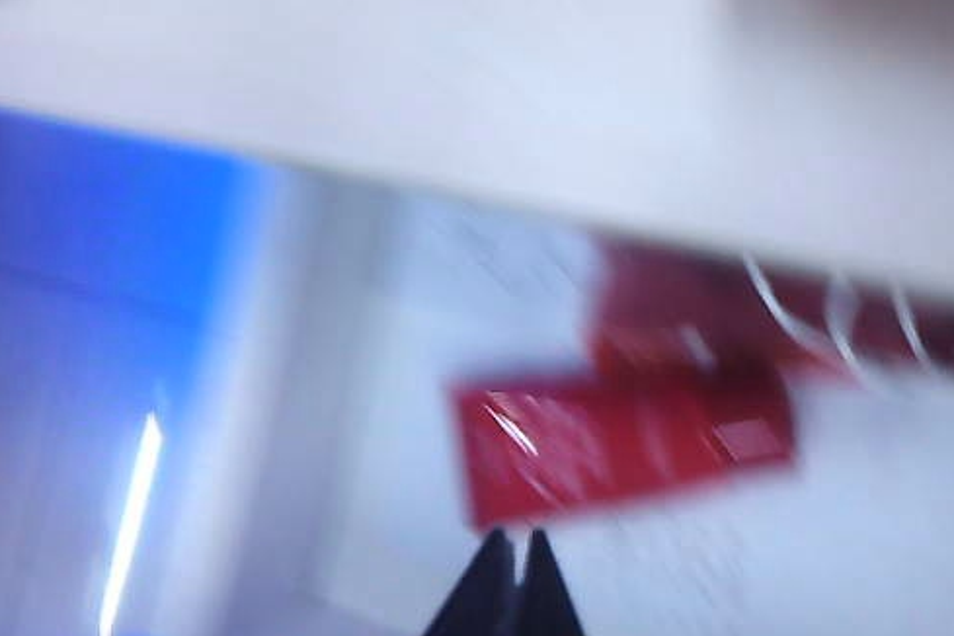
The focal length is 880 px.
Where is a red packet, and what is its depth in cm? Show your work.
Location: (551, 445)
Edge pixels: (464, 458), (792, 419)
Size in the image = √((792 − 464)² + (458 − 419)²) = 330 px
Real size ≈ 11.7 cm
Distance = focal length × real size ÷ size in the image = 880 × 11.7 ÷ 330 = 31.2 cm
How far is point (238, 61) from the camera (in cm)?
17.9
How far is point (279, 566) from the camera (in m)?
0.310
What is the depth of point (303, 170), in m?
0.180
